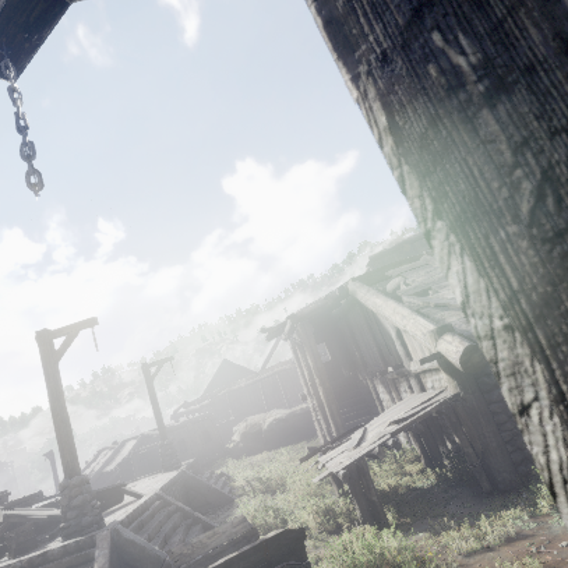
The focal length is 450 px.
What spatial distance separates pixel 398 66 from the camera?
70 centimetres

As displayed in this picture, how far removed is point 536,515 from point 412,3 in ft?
29.2

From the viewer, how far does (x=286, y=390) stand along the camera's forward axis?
38.8m

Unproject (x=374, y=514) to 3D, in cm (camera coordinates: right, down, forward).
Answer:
(169, 451, 919)

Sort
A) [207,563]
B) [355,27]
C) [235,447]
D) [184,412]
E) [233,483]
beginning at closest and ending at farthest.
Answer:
[355,27] → [207,563] → [233,483] → [235,447] → [184,412]

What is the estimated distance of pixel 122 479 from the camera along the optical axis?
2875 centimetres

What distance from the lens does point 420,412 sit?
9893 mm

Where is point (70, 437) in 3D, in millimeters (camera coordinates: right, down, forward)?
(-5063, 3619, 10048)

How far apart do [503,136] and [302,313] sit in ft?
48.1

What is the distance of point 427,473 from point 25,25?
12.6 metres

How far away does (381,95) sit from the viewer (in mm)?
713

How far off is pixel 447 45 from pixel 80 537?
10.8 m

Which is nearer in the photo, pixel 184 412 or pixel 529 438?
pixel 529 438

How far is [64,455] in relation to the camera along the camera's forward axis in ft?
32.3

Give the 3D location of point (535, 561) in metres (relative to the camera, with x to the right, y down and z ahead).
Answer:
(3.04, 3.44, 6.09)

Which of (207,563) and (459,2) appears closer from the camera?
(459,2)

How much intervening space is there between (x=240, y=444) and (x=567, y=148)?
31367mm

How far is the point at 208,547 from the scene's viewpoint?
756 centimetres

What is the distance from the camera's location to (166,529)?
34.5ft

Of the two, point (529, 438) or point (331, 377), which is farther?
point (331, 377)

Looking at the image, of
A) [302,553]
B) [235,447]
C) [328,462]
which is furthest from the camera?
[235,447]

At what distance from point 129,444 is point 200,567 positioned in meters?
27.6

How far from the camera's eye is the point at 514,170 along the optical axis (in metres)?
0.62
